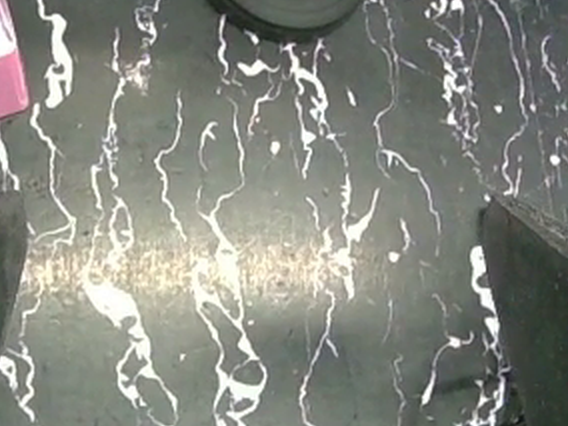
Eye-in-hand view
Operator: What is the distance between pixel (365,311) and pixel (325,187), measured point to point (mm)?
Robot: approximately 71 millimetres
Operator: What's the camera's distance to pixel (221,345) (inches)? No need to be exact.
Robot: approximately 16 inches
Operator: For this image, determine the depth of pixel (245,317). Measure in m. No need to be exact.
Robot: approximately 0.41 metres
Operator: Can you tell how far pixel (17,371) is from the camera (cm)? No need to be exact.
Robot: approximately 37 centimetres
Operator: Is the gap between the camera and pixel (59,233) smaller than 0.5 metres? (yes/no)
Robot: yes
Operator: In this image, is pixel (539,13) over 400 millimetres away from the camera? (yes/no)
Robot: yes
